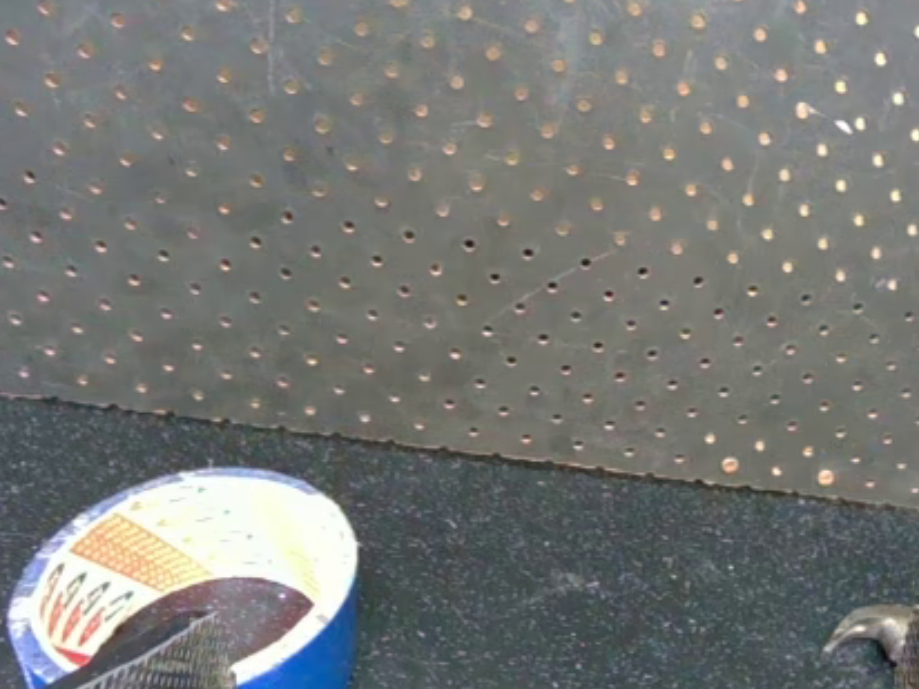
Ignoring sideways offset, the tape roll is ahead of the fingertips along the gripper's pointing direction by 4.9 inches.
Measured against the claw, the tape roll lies left.
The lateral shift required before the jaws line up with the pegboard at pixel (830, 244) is 4.4 inches to the right.
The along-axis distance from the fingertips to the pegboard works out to 9.8 inches.
